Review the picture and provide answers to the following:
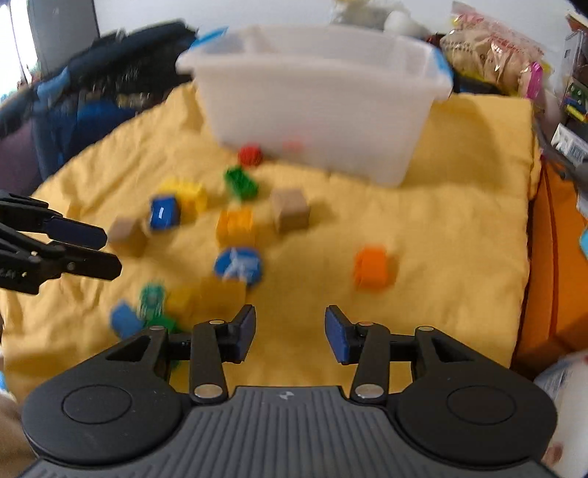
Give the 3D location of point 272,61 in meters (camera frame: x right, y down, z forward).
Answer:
(-0.017, -0.157, 0.192)

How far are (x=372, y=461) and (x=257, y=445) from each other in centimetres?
2.0

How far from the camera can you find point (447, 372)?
58 millimetres

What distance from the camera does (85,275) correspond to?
0.448 ft

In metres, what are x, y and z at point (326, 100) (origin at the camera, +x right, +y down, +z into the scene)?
(0.030, -0.133, 0.219)

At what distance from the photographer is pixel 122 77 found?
31.66 inches

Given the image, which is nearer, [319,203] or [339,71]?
[339,71]

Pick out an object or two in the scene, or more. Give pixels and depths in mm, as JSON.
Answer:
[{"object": "translucent white bin", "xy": [323, 99], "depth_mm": 220}, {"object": "blue block", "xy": [164, 212], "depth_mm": 248}, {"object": "green brick", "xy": [241, 182], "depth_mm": 268}, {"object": "red block", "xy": [251, 154], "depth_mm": 297}, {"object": "blue disc", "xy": [239, 265], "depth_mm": 220}, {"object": "orange block", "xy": [371, 267], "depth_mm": 208}]

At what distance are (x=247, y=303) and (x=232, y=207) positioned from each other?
10.7 cm

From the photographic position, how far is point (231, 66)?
0.205 meters

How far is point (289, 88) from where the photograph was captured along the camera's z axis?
0.219 metres

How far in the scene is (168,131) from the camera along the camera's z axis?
1.149ft

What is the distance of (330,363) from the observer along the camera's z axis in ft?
0.580

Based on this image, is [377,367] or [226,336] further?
[226,336]

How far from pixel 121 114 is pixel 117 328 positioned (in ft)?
2.762

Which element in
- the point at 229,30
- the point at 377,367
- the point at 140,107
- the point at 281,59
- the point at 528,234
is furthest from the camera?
the point at 140,107

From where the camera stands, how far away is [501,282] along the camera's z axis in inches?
7.84
